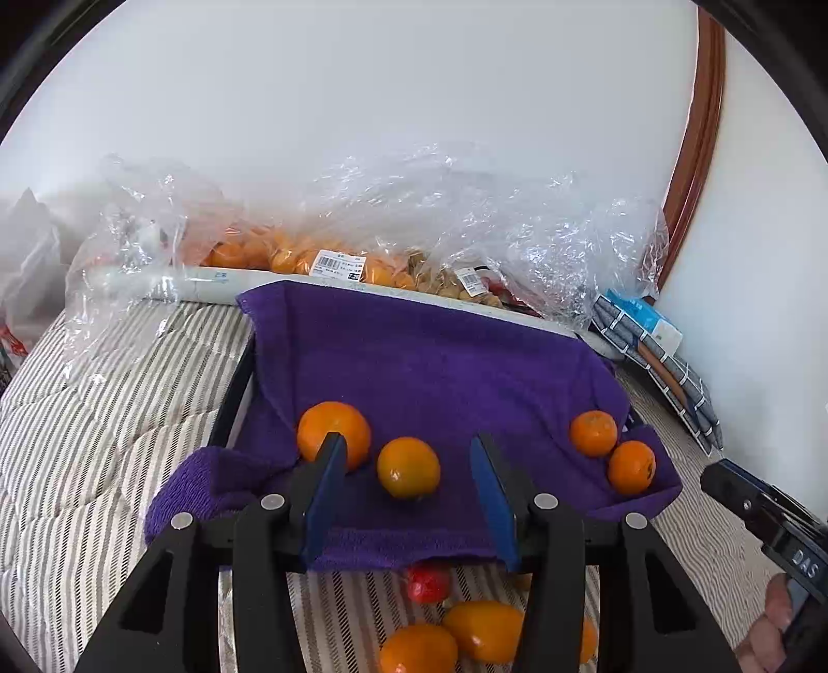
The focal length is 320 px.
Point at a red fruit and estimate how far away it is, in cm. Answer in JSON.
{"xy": [427, 582], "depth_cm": 11.6}
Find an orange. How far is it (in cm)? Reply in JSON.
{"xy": [408, 467], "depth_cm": 15.2}
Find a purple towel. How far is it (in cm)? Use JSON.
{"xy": [440, 362], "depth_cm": 27.2}
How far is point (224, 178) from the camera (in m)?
0.306
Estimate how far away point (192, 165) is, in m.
0.281
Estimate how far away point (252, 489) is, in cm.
13.1
